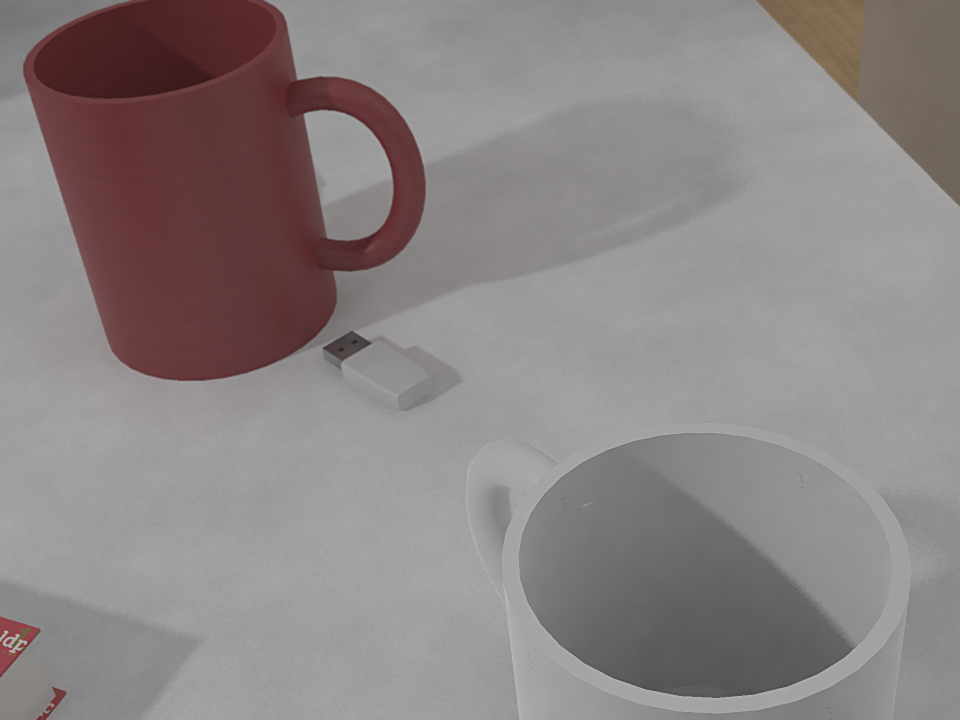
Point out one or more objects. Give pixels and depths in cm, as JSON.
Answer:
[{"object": "mug", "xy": [205, 181], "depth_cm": 38.7}]

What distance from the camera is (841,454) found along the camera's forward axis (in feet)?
1.221

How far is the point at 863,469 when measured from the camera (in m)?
0.367

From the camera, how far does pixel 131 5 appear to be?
1.401 feet

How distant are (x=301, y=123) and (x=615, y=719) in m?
0.243

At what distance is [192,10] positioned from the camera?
43.1 centimetres

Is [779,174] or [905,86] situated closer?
[779,174]

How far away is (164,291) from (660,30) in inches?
11.26

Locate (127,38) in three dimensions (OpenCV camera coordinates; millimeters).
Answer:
(-110, -101, 432)

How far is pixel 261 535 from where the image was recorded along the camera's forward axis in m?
0.368

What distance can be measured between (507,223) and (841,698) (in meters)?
0.288

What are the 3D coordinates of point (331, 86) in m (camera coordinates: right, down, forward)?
(-0.042, -0.078, 0.395)

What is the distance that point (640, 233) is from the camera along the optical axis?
47.0cm

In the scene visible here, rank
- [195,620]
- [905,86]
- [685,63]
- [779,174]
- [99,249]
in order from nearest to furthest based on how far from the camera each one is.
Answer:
[195,620] < [99,249] < [779,174] < [685,63] < [905,86]

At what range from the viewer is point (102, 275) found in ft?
1.357

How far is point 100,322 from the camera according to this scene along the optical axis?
458 millimetres

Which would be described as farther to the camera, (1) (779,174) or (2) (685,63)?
(2) (685,63)

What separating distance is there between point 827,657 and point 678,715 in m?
0.078
